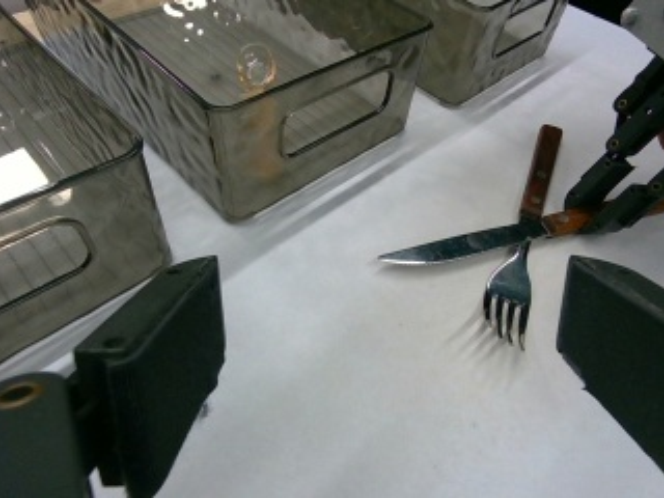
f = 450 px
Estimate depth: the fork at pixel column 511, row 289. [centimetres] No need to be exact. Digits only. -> 24
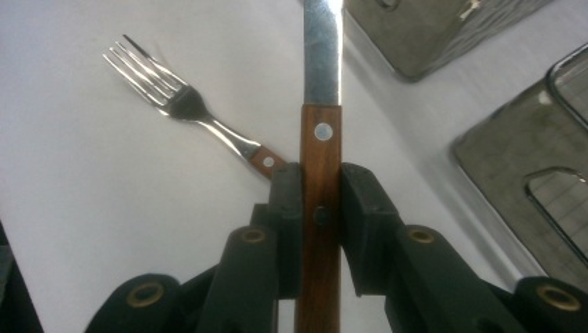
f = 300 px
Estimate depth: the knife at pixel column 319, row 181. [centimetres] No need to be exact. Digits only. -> 8
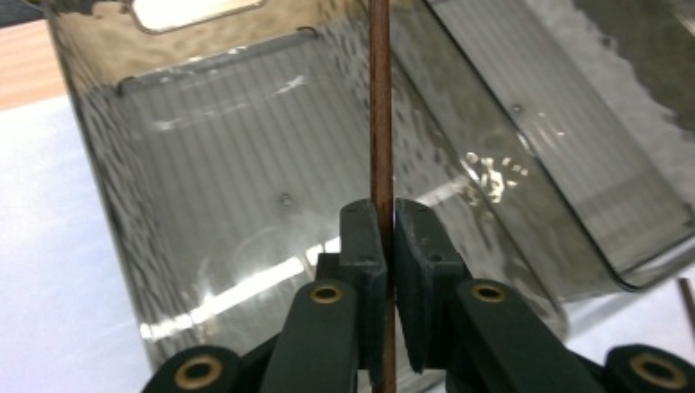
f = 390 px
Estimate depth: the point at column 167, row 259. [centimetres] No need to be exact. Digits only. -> 22
